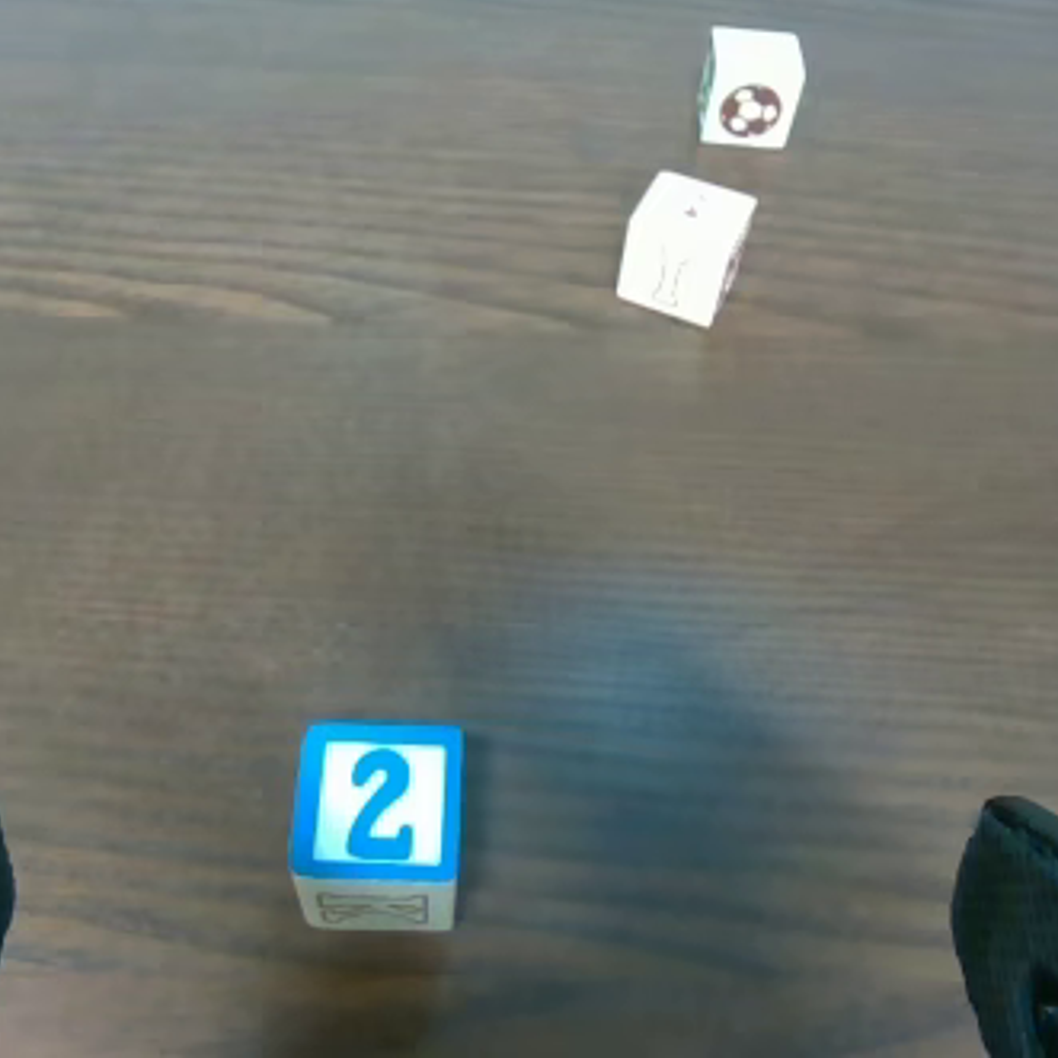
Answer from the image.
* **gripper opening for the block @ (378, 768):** 2.9 centimetres
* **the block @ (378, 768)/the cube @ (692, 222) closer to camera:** the block
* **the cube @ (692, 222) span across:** 3.3 centimetres
